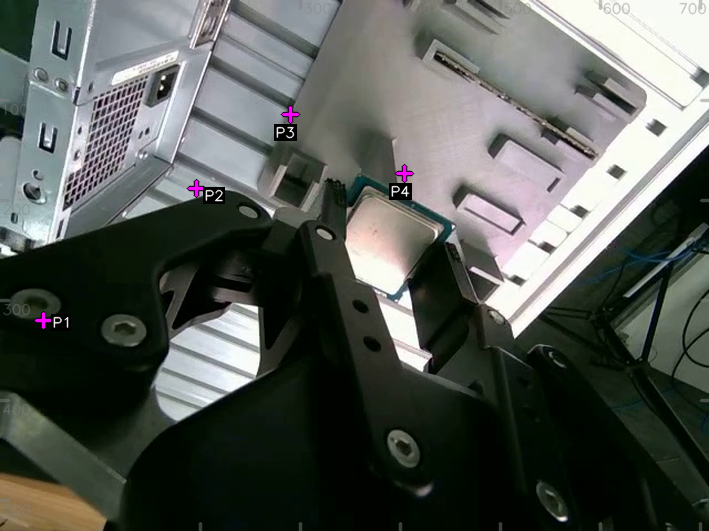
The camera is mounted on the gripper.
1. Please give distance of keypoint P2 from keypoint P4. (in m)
about 0.170 metres
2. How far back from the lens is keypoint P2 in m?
about 0.358 metres
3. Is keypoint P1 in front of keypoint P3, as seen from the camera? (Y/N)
Y
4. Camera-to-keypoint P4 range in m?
about 0.340 metres
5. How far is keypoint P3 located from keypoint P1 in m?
about 0.284 metres
